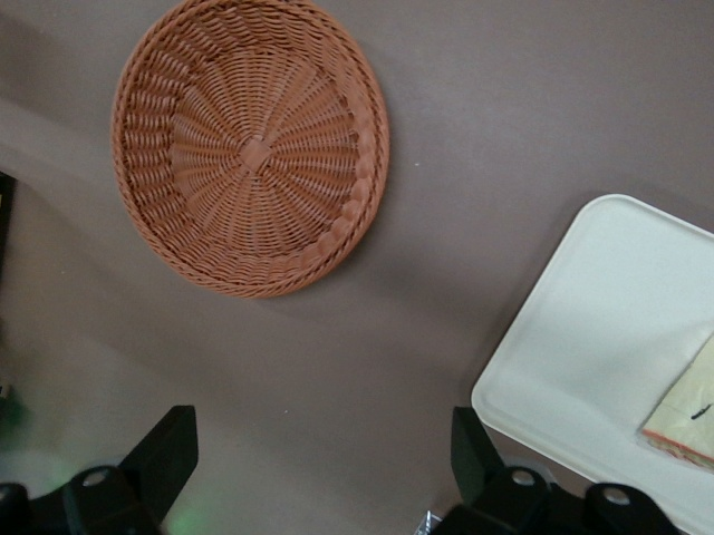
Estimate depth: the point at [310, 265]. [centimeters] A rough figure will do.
43
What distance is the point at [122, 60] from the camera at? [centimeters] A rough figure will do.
49
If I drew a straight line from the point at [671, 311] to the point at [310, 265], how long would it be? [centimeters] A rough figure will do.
34
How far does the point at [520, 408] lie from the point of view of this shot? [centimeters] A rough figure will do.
45
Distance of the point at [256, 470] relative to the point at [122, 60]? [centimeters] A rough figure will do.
52
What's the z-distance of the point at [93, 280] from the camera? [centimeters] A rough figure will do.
56
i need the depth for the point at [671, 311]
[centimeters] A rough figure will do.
40
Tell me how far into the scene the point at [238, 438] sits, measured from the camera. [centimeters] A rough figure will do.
55
